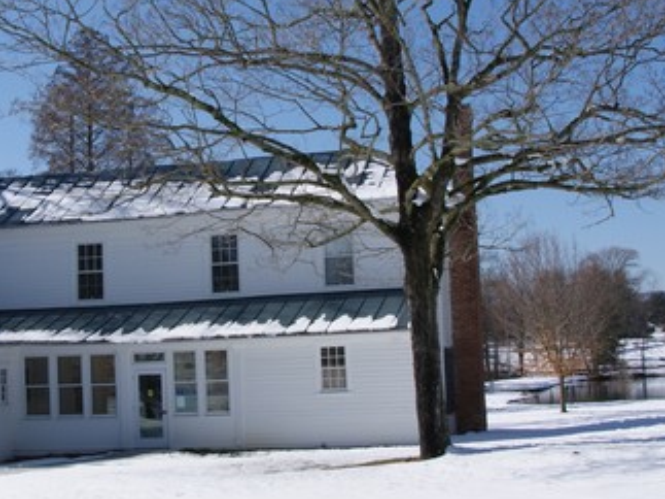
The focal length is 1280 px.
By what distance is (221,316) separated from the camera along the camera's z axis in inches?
1161

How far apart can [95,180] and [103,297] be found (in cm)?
341

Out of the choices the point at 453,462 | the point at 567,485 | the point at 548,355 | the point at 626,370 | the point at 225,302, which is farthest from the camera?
the point at 626,370

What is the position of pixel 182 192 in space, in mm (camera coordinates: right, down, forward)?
(-3667, -1378, 30922)

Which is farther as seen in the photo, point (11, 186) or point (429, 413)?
point (11, 186)

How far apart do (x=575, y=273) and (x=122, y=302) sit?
42283 millimetres

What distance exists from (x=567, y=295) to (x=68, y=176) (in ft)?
94.4

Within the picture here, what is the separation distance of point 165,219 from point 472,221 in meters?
7.39

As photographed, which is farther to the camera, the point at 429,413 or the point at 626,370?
the point at 626,370

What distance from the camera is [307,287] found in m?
30.2

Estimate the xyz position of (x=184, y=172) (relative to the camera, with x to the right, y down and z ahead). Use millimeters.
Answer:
(-2393, -1245, 20454)

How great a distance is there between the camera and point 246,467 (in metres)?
22.5

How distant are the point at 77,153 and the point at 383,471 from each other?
2784 centimetres

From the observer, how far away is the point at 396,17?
61.2 ft

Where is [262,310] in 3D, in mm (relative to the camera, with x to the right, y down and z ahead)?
(-1619, 1389, 29404)

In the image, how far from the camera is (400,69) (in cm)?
1908

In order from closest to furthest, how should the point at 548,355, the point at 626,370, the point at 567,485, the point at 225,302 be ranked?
the point at 567,485, the point at 225,302, the point at 548,355, the point at 626,370

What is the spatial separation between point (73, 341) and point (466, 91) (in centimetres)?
1385

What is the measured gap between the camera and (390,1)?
18355 mm

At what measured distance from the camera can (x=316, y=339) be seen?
27.9 metres

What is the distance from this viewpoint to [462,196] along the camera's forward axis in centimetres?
2211

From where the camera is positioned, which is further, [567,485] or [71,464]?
[71,464]

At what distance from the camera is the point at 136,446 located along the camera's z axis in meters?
29.3
